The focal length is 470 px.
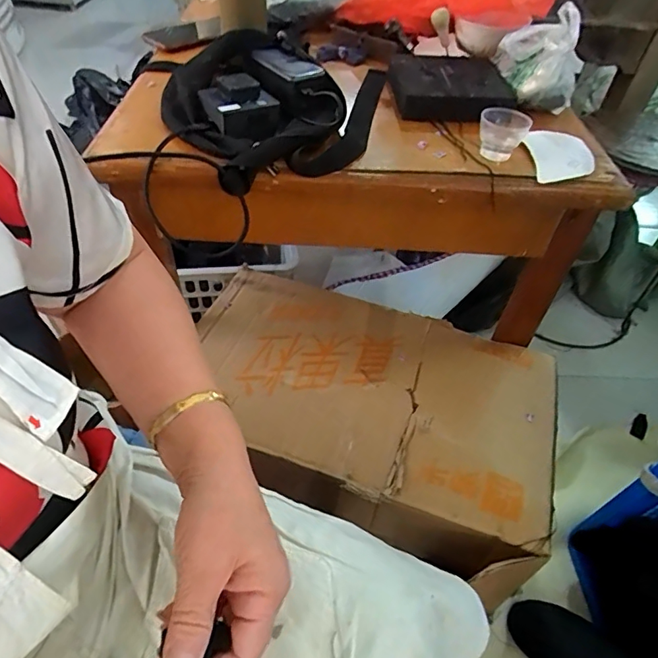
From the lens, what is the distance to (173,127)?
1.836ft

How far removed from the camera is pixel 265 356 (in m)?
0.697

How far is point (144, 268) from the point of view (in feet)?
1.200

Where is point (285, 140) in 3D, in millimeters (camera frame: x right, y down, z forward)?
(-48, -208, 525)

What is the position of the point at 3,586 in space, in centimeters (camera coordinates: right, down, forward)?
(-14.7, 11.6, 21.5)

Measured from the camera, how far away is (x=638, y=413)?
1022 mm

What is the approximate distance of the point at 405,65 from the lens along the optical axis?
647mm

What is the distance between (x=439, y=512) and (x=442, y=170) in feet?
1.341

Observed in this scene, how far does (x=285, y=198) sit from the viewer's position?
0.533 metres

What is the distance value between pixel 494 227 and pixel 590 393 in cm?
65.6

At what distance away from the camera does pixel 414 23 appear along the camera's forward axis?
738 millimetres

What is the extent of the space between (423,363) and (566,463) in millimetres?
436

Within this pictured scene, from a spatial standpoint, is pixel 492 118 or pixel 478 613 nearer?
pixel 478 613

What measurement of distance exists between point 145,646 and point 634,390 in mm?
1082

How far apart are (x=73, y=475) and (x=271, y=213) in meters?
0.377

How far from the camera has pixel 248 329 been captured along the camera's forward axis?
73.3 centimetres

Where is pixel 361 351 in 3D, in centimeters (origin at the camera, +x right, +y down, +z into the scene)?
(4.8, 3.3, 70.5)

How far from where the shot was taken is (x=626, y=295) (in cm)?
118.0

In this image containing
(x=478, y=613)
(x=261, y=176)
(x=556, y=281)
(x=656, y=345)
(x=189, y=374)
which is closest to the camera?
(x=189, y=374)

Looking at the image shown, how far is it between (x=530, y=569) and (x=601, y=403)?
600 millimetres

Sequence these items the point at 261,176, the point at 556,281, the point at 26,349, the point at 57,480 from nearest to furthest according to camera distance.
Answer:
1. the point at 26,349
2. the point at 57,480
3. the point at 261,176
4. the point at 556,281

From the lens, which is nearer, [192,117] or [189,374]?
[189,374]

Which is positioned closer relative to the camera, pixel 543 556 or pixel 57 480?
pixel 57 480
